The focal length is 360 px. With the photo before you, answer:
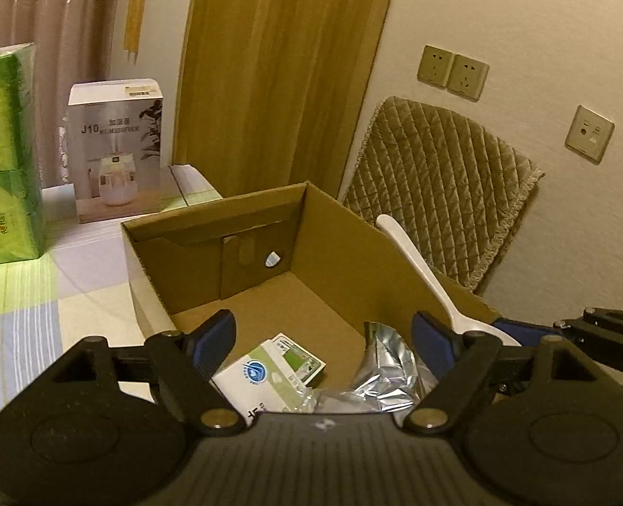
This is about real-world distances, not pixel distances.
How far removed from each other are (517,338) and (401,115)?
67.0cm

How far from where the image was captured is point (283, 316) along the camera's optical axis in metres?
0.405

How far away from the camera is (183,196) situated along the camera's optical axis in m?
0.562

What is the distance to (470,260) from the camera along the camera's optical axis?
0.680 m

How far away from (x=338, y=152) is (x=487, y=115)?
41.7cm

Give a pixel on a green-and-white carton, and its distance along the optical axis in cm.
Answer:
(267, 372), 25.4 cm

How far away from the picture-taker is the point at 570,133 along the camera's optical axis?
0.528 metres

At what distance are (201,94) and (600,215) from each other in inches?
31.54

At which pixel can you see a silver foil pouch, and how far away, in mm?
[387, 377], 274 mm

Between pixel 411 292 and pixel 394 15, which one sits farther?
pixel 394 15

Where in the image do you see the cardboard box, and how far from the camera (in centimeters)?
[346,231], 37.3 centimeters

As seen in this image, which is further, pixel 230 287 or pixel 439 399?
pixel 230 287

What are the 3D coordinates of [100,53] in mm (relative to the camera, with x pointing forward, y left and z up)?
(1004, 796, 718)

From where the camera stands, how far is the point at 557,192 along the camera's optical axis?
585mm

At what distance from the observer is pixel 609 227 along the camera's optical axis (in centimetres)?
51.5

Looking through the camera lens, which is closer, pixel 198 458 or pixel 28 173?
pixel 198 458

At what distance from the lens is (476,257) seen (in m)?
0.667

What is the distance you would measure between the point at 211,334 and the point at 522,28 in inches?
30.62

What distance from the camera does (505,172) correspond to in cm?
59.7

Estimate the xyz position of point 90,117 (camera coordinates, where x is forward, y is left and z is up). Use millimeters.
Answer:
(371, 286, 168)
